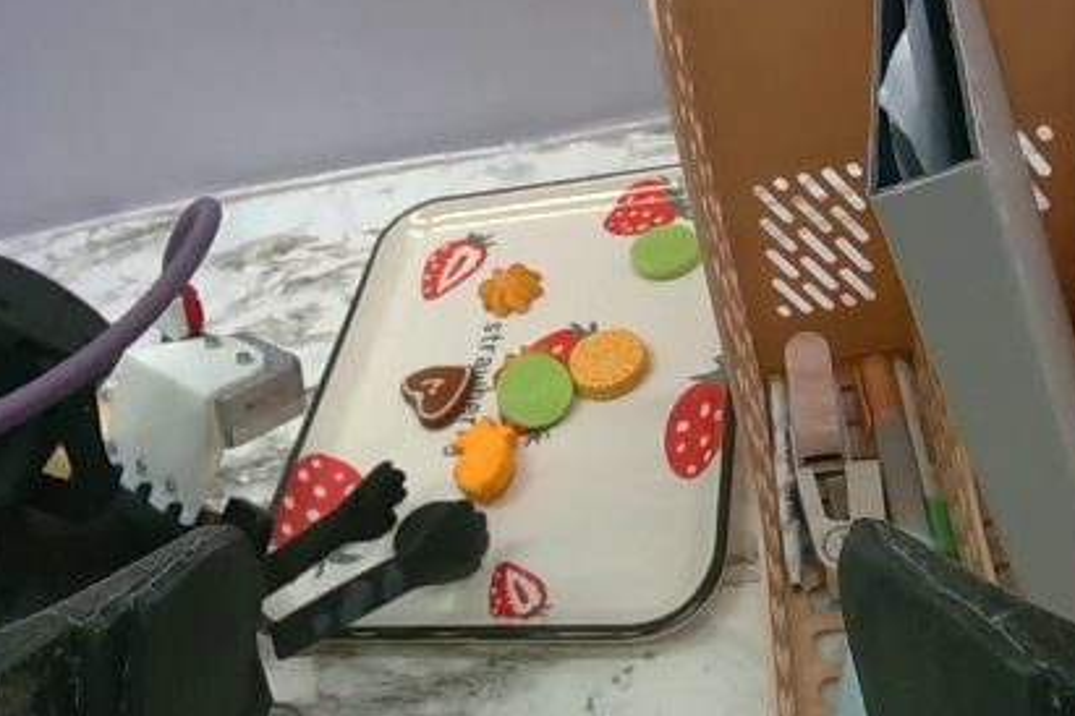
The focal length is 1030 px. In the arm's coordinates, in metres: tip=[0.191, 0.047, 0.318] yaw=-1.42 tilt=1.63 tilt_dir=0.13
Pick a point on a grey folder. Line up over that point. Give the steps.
Grey folder: pixel (950, 181)
Going straight down, the gripper lands: below the picture
Gap right in the picture ≈ 0.074 m
Gap up in the picture ≈ 0.063 m
Picture right, in the arm's axes = (cos(yaw), sin(yaw)) = (cos(-1.42), sin(-1.42)) = (0.150, -0.989)
Picture up, in the arm's axes = (-sin(yaw), cos(yaw)) = (0.989, 0.150)
Move = gap right · picture right + gap up · picture up = 0.074 · (0.150, -0.989) + 0.063 · (0.989, 0.150) = (0.073, -0.064) m
Goal = tip + move = (0.191, 0.047) + (0.073, -0.064) = (0.264, -0.017) m
Length of the move = √(0.073² + (-0.064)²) = 0.097 m
Lined up to begin with (within 0.02 m)? 0.097 ≥ 0.02, so no
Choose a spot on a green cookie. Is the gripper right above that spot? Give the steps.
Green cookie: pixel (537, 390)
Going straight down, the gripper lands: below the picture
Gap right in the picture ≈ -0.100 m
Gap up in the picture ≈ 0.332 m
Picture right, in the arm's axes = (cos(yaw), sin(yaw)) = (cos(-1.42), sin(-1.42)) = (0.150, -0.989)
Picture up, in the arm's axes = (-sin(yaw), cos(yaw)) = (0.989, 0.150)
Move = gap right · picture right + gap up · picture up = -0.100 · (0.150, -0.989) + 0.332 · (0.989, 0.150) = (0.313, 0.149) m
Goal = tip + move = (0.191, 0.047) + (0.313, 0.149) = (0.504, 0.196) m
Length of the move = √(0.313² + 0.149²) = 0.347 m
Lined up (within 0.02 m)? 0.347 ≥ 0.02, so no
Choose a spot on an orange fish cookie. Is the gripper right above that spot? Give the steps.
Orange fish cookie: pixel (608, 364)
Going straight down, the gripper lands: below the picture
Gap right in the picture ≈ -0.058 m
Gap up in the picture ≈ 0.341 m
Picture right, in the arm's axes = (cos(yaw), sin(yaw)) = (cos(-1.42), sin(-1.42)) = (0.150, -0.989)
Picture up, in the arm's axes = (-sin(yaw), cos(yaw)) = (0.989, 0.150)
Move = gap right · picture right + gap up · picture up = -0.058 · (0.150, -0.989) + 0.341 · (0.989, 0.150) = (0.329, 0.109) m
Goal = tip + move = (0.191, 0.047) + (0.329, 0.109) = (0.520, 0.156) m
Length of the move = √(0.329² + 0.109²) = 0.347 m
Lined up (within 0.02 m)? 0.347 ≥ 0.02, so no
